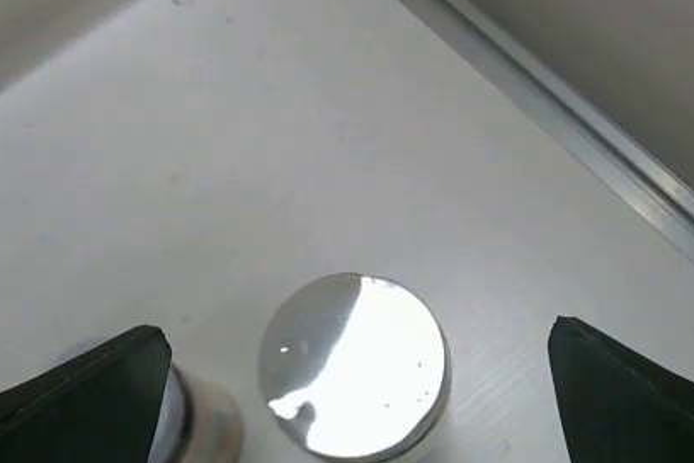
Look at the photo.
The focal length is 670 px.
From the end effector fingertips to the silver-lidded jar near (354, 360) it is 5.4 cm.
